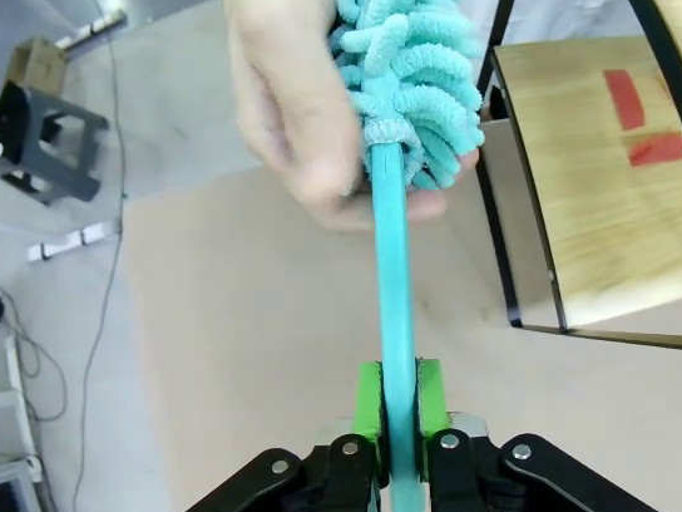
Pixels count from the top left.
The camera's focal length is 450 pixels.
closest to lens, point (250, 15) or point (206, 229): point (250, 15)
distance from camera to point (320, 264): 45.3 cm
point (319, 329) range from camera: 44.6 cm
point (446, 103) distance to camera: 13.2 cm
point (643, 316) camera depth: 39.5 cm
